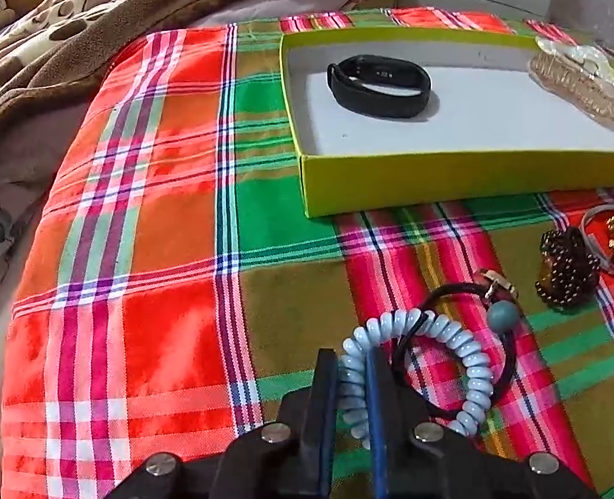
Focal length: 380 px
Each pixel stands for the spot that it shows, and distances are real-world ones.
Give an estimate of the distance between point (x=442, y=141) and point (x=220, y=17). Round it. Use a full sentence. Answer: The real-world distance between point (x=442, y=141) and point (x=220, y=17) is approximately 16 inches.
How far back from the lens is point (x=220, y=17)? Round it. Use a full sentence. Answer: The estimated depth of point (x=220, y=17) from the camera is 17 inches.
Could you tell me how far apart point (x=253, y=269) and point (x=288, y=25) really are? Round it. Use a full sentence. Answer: Measured point to point, point (x=253, y=269) and point (x=288, y=25) are 11 inches apart.
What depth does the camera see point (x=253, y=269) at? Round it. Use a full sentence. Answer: The distance between the camera and point (x=253, y=269) comes out to 6 inches.
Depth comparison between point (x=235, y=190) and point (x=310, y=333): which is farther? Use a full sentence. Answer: Of point (x=235, y=190) and point (x=310, y=333), the more distant from the viewpoint is point (x=235, y=190).
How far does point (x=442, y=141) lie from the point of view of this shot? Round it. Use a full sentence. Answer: Point (x=442, y=141) is at a depth of 8 inches.
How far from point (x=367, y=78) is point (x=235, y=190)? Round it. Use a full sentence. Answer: From point (x=235, y=190) to point (x=367, y=78) it is 5 inches.
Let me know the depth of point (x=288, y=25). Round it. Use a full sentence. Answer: Looking through the camera, point (x=288, y=25) is about 13 inches away.
